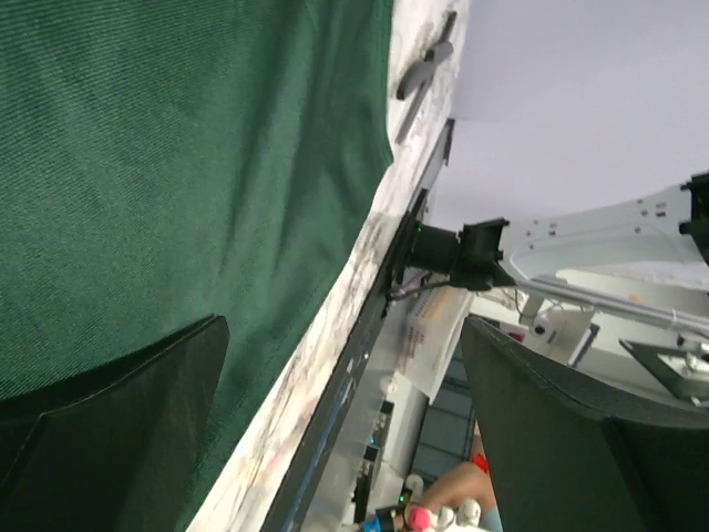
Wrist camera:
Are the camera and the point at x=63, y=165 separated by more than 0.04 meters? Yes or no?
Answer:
yes
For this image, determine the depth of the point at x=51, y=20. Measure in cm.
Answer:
7.1 centimeters
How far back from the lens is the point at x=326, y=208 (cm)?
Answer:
22.9 centimeters
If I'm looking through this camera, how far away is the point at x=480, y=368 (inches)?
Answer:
5.0 inches
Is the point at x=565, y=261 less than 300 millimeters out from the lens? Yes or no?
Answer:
no
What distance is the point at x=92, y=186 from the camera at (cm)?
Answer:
8.7 centimeters
